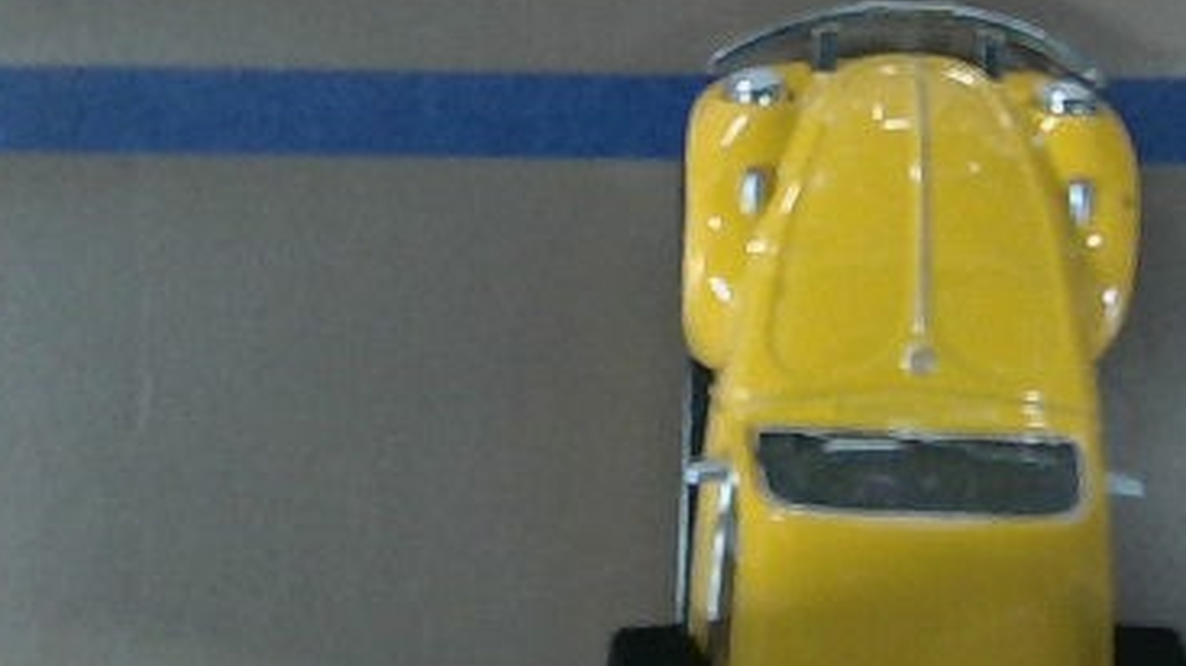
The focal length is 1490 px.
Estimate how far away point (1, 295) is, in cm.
17.7
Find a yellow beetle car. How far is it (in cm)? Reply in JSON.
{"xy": [909, 169], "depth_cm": 14.9}
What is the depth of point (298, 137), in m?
0.178
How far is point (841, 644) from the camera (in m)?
0.133
